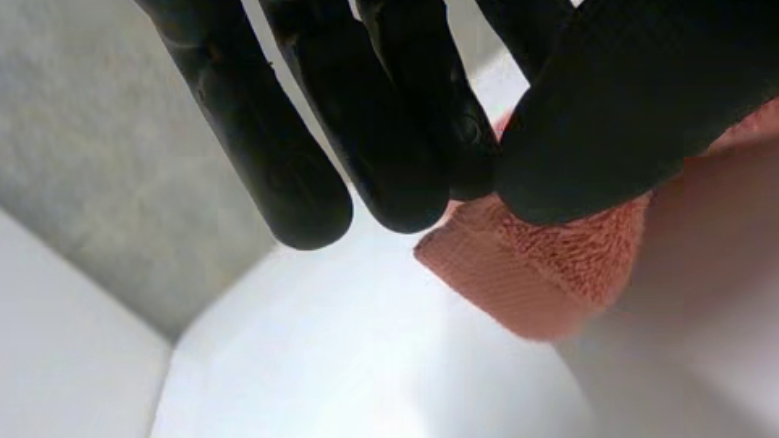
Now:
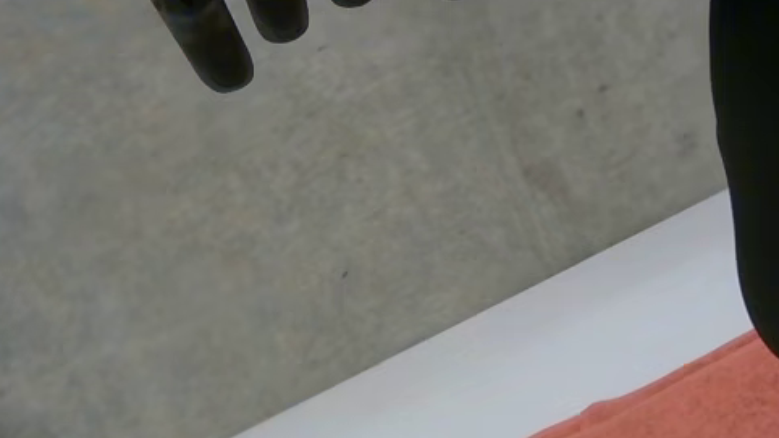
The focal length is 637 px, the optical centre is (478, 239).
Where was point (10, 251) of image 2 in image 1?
[38, 106]
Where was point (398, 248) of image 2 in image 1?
hidden
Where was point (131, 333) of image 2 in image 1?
[178, 156]
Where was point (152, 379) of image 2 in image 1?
[212, 191]
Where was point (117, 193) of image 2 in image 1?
[111, 23]
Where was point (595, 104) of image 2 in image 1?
out of view
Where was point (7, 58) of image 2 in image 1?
out of view
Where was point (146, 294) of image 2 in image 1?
[177, 117]
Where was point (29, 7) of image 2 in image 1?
out of view
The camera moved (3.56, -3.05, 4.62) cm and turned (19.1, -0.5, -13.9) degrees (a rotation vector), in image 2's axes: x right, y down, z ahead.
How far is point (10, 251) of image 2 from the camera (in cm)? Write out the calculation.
Match in image 1: (38, 106)
Lens distortion: small
With the camera's turn undone = (38, 106) rotated by (-19.1, 0.5, 13.9) degrees = (81, 222)
Disparity in x = 81 - 10 = 71 px
Pixels from centre = 81 - 478 = -397 px
Depth = (focal length × move right - pixels from centre × move ahead) / disparity = (637 × 3.56 - (-397) × 4.62) / 71 = (2267.72 - (-1834.14)) / 71 = 4101.86 / 71 = 57.8 cm
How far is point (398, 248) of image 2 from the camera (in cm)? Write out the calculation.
Match in image 1: hidden, so can't triangulate
Depth by eye ≈ 66.4 cm
